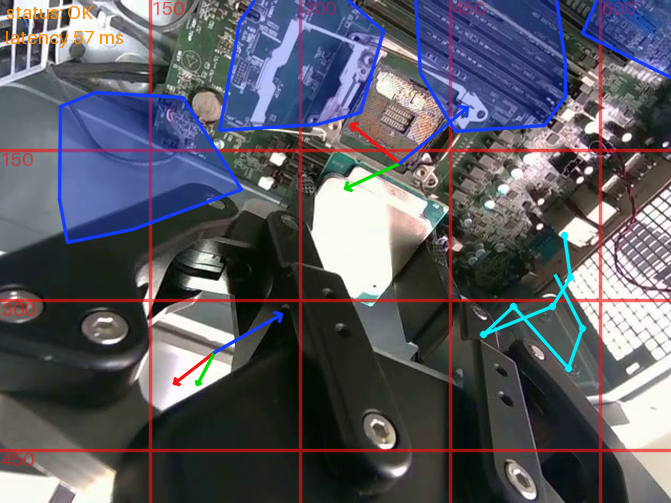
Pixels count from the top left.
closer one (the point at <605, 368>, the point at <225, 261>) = point at <225, 261>
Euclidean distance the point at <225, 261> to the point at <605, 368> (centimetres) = 24.2
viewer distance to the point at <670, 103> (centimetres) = 26.4
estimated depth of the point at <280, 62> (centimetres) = 21.0
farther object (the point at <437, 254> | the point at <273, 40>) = point at <273, 40>
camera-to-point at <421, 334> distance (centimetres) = 13.3
